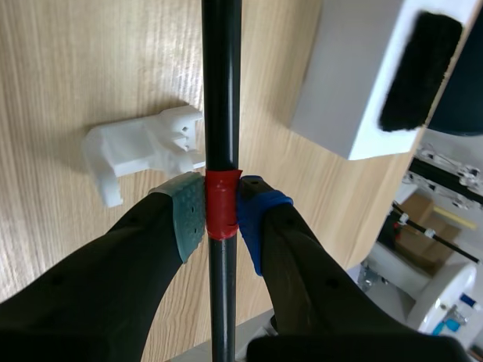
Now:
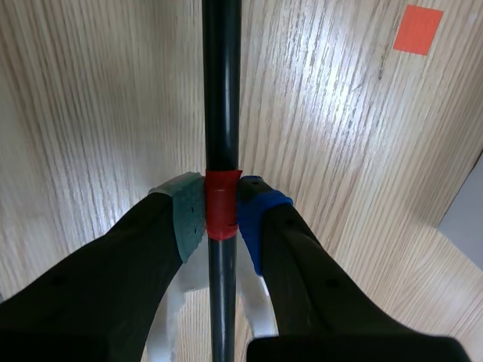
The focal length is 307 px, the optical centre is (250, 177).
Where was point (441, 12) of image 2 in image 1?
out of view
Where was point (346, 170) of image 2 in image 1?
hidden
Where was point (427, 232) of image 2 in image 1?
[284, 132]
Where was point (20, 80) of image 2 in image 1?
out of view
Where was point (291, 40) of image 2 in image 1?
out of view
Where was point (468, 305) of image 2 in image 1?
[318, 196]
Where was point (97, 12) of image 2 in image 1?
out of view
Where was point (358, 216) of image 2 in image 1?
hidden
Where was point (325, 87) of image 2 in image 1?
hidden
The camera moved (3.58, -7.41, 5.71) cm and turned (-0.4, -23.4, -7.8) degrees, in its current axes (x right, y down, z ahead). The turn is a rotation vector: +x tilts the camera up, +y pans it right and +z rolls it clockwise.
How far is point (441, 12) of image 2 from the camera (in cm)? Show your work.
Match in image 1: out of view, so can't triangulate
Depth by eye ≈ 13.6 cm
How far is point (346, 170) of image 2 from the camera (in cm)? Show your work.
Match in image 1: hidden, so can't triangulate
Depth by eye ≈ 17.3 cm
